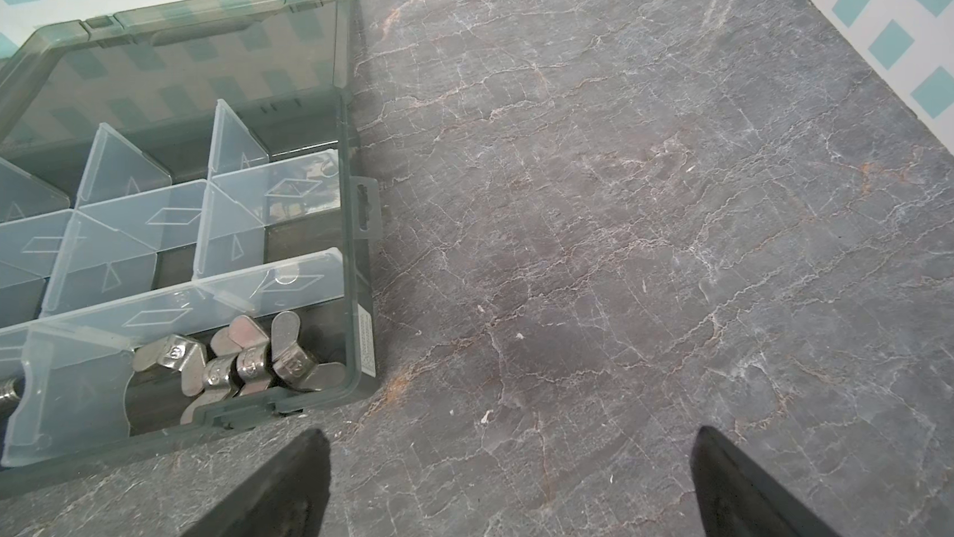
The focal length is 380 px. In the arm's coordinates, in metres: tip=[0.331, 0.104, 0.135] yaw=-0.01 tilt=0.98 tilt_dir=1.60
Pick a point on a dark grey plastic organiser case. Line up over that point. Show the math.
Dark grey plastic organiser case: pixel (182, 200)
Spot straight below the gripper: (520, 462)
Error right in the picture ≈ -0.200 m
Error up in the picture ≈ 0.130 m
Picture right, in the arm's axes = (cos(yaw), sin(yaw)) = (cos(-0.01), sin(-0.01)) = (1.000, -0.010)
Picture up, in the arm's axes = (-sin(yaw), cos(yaw)) = (0.010, 1.000)
Move = error right × picture right + error up × picture up = -0.200 × (1.000, -0.010) + 0.130 × (0.010, 1.000) = (-0.199, 0.132) m
Target = tip + move = (0.331, 0.104) + (-0.199, 0.132) = (0.132, 0.236) m
Distance to move = √((-0.199)² + 0.132²) = 0.239 m
Lined up already (within 0.02 m)? 0.239 ≥ 0.02, so no
